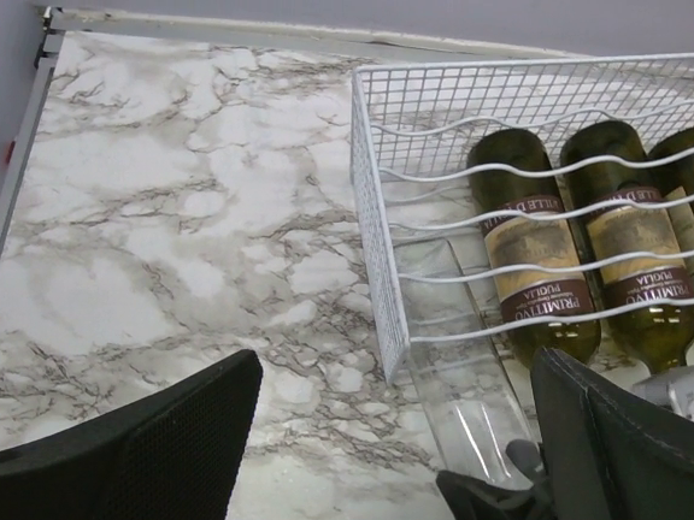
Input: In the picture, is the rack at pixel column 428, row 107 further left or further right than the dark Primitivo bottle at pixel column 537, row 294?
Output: left
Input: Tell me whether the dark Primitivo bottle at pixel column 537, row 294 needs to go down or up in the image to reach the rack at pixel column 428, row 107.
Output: up
